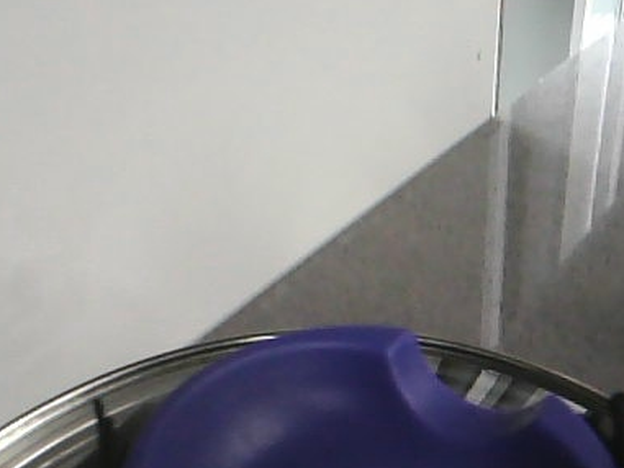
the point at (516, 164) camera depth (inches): 27
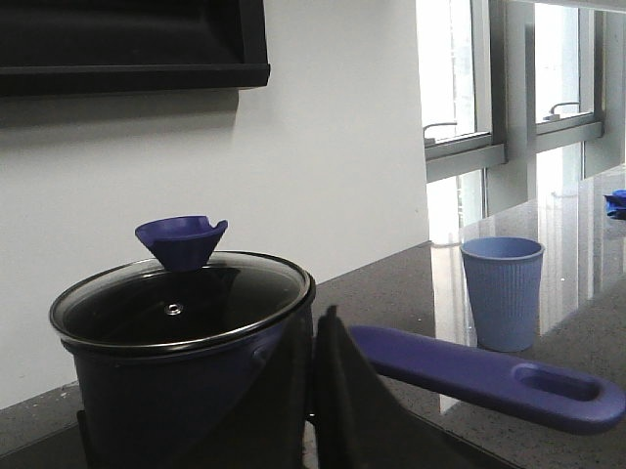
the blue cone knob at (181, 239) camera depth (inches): 12
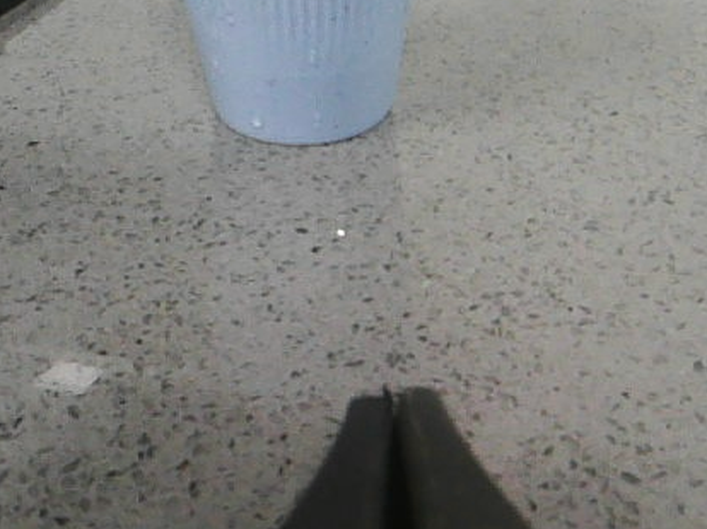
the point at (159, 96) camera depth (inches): 10
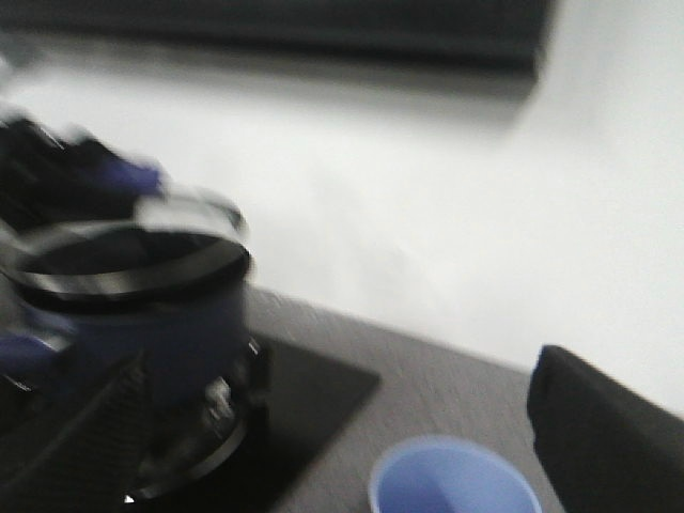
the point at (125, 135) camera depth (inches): 29
